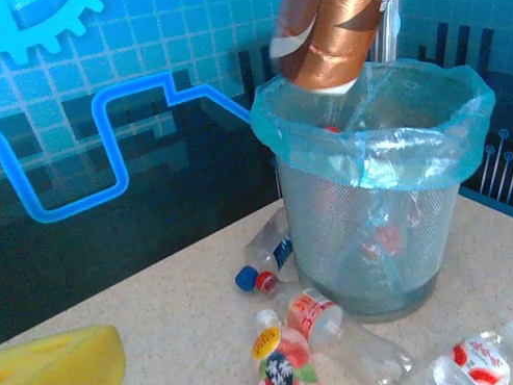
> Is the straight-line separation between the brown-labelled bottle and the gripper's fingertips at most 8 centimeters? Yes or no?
No
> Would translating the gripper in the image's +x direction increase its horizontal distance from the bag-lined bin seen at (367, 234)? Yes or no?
No
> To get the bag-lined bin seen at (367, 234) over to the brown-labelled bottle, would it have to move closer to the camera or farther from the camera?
closer
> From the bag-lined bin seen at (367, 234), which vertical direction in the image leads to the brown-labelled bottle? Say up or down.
up
